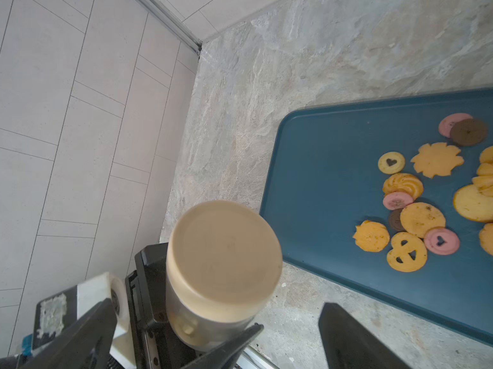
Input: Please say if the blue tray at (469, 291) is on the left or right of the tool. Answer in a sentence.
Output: To center on the blue tray at (469, 291), the arm must translate right.
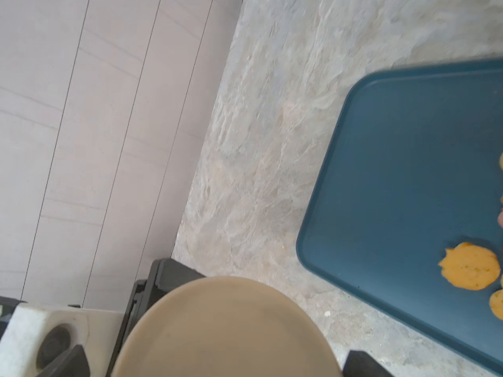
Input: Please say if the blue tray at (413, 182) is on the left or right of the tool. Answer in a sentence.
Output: To center on the blue tray at (413, 182), the arm must translate right.
